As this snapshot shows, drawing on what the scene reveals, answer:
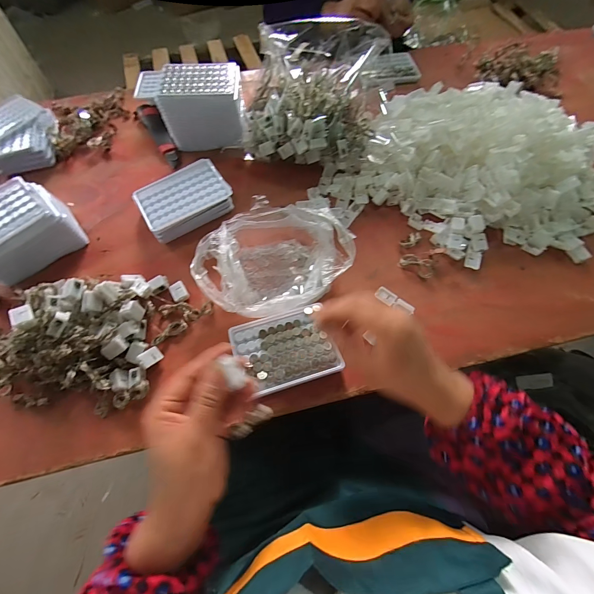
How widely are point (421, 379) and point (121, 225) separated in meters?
0.50

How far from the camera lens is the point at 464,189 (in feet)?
1.61

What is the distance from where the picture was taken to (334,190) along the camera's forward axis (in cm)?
51.1

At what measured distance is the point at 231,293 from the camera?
38.8 cm

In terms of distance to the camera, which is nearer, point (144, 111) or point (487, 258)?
point (487, 258)

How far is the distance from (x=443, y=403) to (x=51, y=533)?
3.324ft

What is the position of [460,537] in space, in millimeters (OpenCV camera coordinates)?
(133, 197, 246)

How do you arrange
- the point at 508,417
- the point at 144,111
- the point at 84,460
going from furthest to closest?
the point at 144,111 → the point at 84,460 → the point at 508,417

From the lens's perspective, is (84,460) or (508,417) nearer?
(508,417)

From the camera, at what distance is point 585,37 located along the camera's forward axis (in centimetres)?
72.7

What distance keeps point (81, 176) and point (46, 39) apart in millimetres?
1823

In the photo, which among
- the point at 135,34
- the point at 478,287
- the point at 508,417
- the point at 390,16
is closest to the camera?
the point at 508,417

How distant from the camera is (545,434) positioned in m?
0.26

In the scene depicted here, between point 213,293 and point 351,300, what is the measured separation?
7.63 inches

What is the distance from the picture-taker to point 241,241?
48.5cm

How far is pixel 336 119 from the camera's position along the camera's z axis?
1.588ft

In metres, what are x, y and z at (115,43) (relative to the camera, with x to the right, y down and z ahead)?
(-1.008, -1.408, 1.705)

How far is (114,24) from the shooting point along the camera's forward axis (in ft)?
5.83

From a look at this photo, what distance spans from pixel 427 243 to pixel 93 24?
7.772ft

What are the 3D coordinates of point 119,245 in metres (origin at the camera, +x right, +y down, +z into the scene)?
(-0.283, -0.083, 0.485)

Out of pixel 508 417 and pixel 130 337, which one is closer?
pixel 508 417

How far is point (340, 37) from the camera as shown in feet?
1.46

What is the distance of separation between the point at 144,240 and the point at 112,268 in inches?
2.49
